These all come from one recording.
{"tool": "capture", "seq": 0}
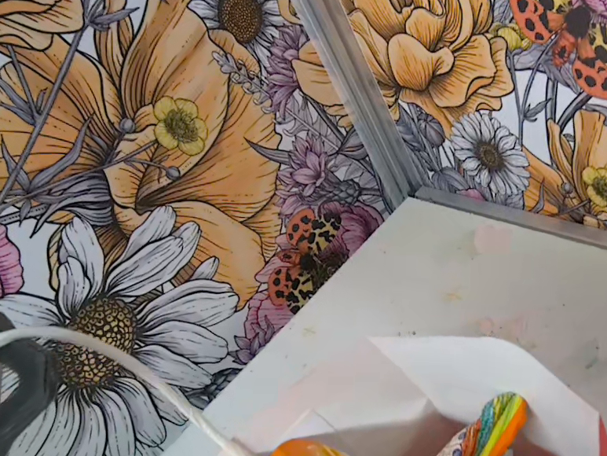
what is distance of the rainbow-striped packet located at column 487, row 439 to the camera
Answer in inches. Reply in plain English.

About 8.1 inches from the camera.

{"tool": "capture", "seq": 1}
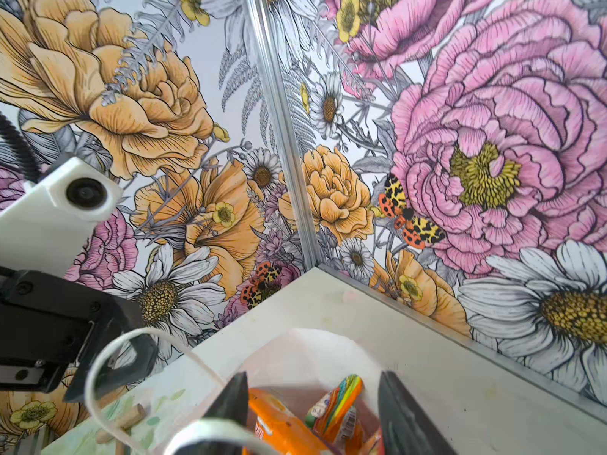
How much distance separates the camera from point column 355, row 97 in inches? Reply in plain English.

I'd estimate 20.3 inches.

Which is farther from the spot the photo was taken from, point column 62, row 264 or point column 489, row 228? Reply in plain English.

Looks like point column 489, row 228.

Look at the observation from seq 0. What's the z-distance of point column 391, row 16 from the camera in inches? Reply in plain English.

The camera is 25.8 inches from point column 391, row 16.

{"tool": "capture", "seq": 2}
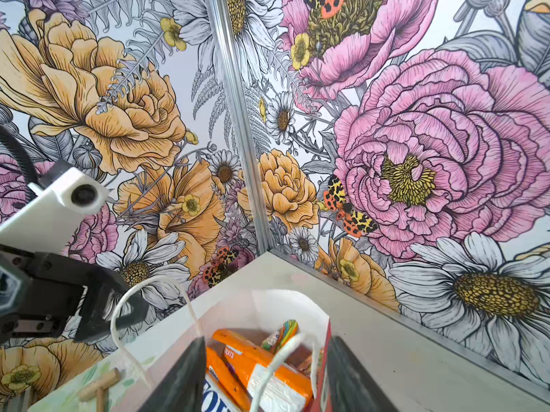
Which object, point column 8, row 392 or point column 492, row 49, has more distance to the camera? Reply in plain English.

Point column 8, row 392 is more distant.

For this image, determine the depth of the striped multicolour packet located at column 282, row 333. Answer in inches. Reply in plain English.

It's about 10.9 inches away.

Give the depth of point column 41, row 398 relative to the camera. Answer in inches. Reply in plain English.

20.3 inches.

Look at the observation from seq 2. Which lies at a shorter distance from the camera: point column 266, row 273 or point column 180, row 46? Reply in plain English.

Point column 180, row 46, it seems.

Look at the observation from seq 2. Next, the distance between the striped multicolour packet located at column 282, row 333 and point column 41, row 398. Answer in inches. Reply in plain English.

It's about 27.2 inches.

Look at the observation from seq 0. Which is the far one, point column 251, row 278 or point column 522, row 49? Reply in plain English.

Point column 251, row 278, it's more distant.

